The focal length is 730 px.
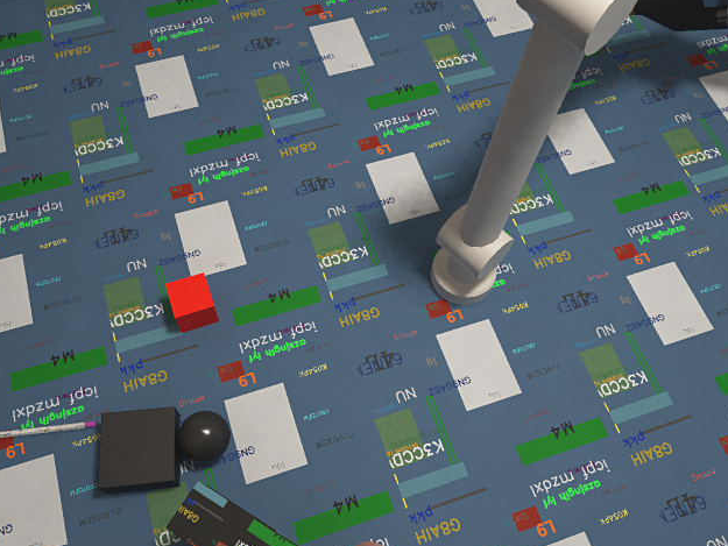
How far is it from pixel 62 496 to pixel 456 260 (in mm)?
608

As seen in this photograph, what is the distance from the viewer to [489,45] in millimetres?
1317

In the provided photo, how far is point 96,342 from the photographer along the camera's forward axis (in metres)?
1.032

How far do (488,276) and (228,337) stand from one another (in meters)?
0.388

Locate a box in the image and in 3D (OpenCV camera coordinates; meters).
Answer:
[140,451], at (-0.285, 0.227, 0.927)

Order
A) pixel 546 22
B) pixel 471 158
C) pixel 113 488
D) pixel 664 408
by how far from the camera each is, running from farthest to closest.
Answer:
pixel 471 158 > pixel 664 408 > pixel 113 488 > pixel 546 22

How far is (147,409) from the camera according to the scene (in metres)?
0.952

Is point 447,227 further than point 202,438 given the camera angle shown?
Yes

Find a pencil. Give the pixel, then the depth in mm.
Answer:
(44, 430), 966 mm

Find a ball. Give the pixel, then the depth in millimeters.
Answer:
(204, 437), 914 millimeters

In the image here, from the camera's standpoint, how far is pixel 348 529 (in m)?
0.934

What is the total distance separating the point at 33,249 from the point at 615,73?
1.021 m

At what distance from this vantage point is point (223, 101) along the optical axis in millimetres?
1235

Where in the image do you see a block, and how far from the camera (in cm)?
(192, 303), 100.6 cm

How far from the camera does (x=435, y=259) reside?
1079 millimetres

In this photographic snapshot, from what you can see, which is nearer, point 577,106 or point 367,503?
point 367,503

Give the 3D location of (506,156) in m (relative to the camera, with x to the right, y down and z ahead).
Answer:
(0.157, -0.128, 0.803)

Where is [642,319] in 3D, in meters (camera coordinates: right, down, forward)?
(0.415, 0.069, 1.085)

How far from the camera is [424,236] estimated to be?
1.133 metres

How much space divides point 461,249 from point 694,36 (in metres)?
0.731

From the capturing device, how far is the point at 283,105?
123.7 centimetres
